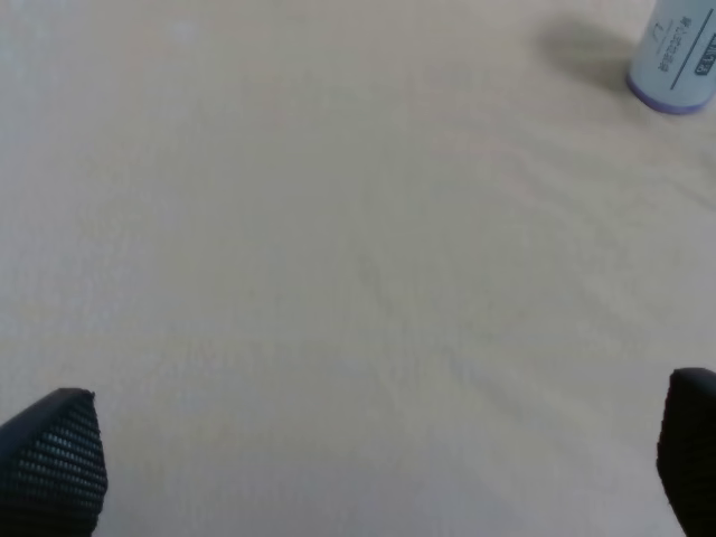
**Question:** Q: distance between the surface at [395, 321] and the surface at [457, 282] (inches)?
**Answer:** ~1.8 inches

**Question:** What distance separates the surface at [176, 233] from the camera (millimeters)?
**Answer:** 407 millimeters.

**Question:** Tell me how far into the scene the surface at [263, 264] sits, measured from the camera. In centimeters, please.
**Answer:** Somewhere near 39.8 centimeters.

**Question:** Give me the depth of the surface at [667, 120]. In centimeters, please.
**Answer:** Somewhere near 48.6 centimeters.

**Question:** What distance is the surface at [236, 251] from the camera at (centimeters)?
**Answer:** I'd estimate 40.3 centimeters.

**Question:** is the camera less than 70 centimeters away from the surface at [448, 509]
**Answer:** yep

